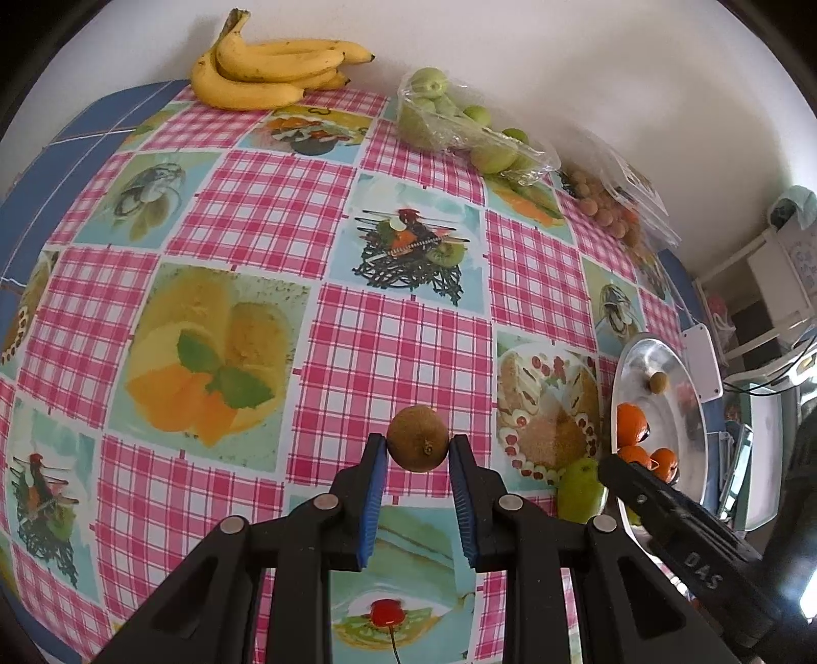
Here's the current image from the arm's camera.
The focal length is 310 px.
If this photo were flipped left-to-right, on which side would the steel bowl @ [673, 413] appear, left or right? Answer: left
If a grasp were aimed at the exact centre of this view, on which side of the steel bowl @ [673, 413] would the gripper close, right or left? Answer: left
